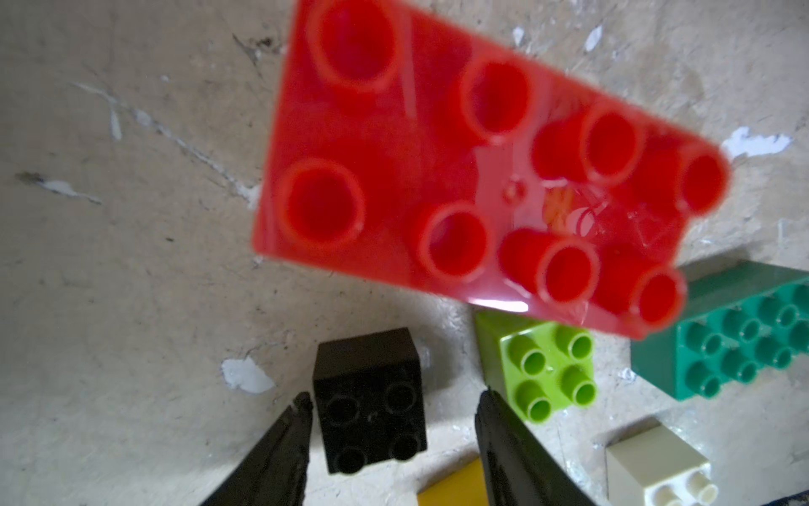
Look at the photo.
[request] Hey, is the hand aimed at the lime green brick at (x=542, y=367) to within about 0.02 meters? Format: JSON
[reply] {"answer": false}
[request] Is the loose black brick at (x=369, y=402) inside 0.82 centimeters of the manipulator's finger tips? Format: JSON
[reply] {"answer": false}
